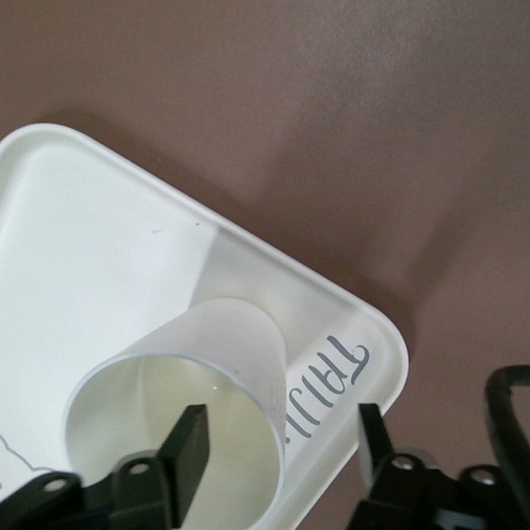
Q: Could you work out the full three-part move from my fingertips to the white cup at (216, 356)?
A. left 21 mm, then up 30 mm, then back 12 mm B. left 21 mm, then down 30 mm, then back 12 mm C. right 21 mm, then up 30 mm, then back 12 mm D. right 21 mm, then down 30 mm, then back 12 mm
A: A
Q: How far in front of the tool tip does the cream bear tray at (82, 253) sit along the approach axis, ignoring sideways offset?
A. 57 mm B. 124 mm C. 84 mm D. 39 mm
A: A
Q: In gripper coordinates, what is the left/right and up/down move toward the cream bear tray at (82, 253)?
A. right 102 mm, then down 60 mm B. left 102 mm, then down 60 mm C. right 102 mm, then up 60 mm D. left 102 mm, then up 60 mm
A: D
